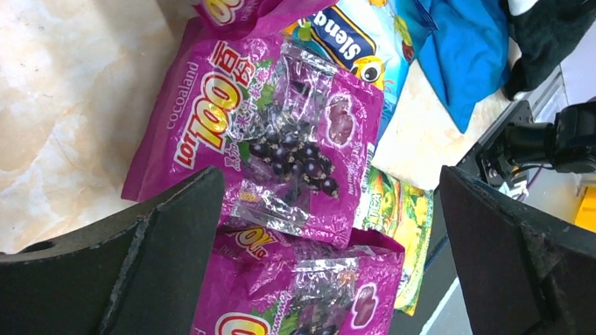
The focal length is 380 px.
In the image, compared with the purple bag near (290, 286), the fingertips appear higher.
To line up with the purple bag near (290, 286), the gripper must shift left.
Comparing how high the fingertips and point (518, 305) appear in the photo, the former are higher.
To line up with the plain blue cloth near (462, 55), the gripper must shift right.
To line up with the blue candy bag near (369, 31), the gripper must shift right.
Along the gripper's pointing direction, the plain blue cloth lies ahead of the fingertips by 11.9 inches.
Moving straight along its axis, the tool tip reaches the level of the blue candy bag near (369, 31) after 7.3 inches.
